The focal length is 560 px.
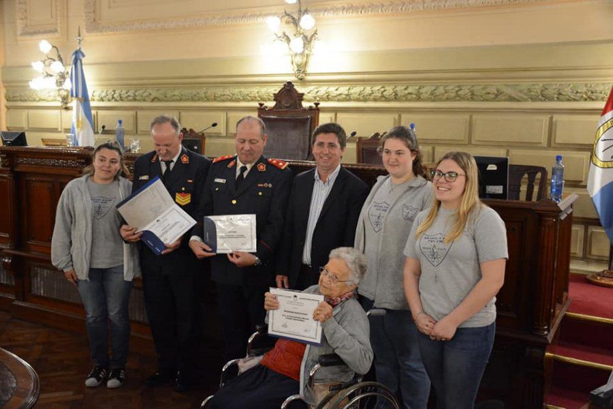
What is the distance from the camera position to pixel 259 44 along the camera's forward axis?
6281 mm

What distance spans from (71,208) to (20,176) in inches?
55.5

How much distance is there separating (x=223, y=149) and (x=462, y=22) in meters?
3.01

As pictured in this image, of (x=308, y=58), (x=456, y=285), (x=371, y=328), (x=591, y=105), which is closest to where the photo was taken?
(x=456, y=285)

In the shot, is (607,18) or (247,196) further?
(607,18)

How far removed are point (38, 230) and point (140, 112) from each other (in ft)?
10.8

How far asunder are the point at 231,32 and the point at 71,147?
10.1 ft

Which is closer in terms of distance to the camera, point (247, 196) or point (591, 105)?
point (247, 196)

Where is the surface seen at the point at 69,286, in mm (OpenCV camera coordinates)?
(-1749, 605, 4098)

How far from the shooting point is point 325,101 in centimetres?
594

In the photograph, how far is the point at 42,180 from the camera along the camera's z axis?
405cm

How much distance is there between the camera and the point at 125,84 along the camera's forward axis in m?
7.24

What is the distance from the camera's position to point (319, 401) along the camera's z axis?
2014 mm

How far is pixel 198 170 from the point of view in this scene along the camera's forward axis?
117 inches

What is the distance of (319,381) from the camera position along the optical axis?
2.09 metres

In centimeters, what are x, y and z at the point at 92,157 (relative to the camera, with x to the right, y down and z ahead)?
(-119, -26, 310)

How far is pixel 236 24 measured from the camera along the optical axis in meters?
6.40

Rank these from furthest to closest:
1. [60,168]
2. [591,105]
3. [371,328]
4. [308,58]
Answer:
[308,58] > [591,105] > [60,168] > [371,328]

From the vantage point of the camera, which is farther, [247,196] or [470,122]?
[470,122]

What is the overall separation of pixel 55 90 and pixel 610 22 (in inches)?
269

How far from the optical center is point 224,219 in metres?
2.69

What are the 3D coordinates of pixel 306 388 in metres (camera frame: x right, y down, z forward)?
(0.00, 0.68, 2.04)

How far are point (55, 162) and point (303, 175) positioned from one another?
2.17 meters
